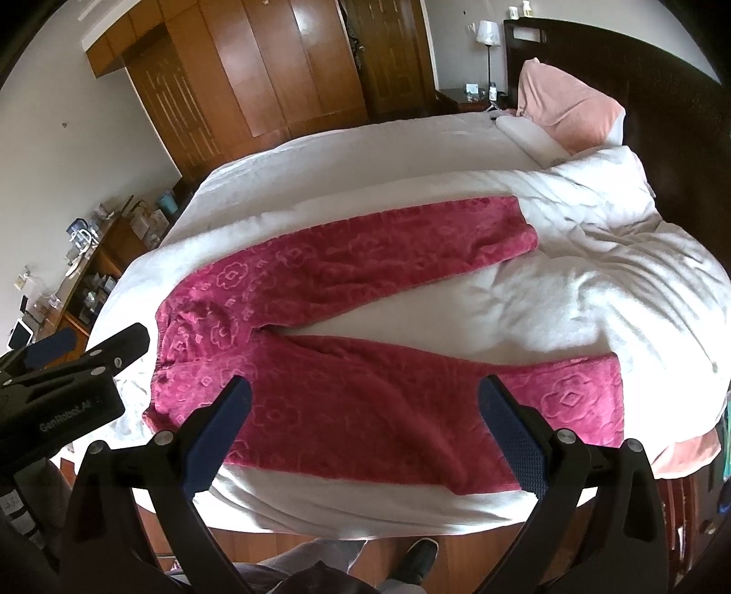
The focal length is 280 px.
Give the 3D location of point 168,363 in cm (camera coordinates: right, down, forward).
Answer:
(-44.2, 14.3, 52.2)

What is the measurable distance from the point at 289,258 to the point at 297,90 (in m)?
2.325

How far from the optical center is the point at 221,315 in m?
0.540

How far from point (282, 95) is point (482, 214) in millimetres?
2429

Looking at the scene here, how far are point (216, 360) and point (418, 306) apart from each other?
1.292ft

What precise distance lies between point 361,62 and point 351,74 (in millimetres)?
727

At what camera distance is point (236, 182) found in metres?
1.248

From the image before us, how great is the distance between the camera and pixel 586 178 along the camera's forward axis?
0.519 m

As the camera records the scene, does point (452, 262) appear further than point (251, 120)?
No

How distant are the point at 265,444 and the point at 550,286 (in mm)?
535

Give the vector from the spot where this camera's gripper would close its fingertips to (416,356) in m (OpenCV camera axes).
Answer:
(0.079, 0.050, 0.296)

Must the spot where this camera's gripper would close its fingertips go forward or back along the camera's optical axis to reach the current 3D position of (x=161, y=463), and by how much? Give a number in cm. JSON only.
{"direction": "back", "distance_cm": 7.2}

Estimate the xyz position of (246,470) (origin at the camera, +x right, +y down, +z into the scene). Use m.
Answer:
(-0.195, 0.284, 0.381)

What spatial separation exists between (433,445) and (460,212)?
455mm

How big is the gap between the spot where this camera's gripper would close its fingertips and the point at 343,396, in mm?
312

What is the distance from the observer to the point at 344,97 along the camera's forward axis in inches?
81.89

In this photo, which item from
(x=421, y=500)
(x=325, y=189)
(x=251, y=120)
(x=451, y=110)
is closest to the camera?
(x=421, y=500)

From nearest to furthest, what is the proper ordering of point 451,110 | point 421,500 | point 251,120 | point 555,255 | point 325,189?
point 421,500, point 555,255, point 325,189, point 451,110, point 251,120

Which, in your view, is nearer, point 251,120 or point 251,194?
point 251,194

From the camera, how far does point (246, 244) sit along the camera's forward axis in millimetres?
652

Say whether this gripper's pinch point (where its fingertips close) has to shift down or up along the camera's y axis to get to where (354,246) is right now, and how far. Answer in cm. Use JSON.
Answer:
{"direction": "up", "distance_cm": 14.7}

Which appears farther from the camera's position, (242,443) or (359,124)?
(359,124)

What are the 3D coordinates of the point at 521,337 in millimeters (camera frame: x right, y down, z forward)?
(247, 59, 392)

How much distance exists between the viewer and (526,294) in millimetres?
422

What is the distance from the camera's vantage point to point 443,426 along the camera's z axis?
0.360 meters

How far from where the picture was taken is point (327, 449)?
0.379 m

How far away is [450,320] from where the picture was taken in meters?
0.456
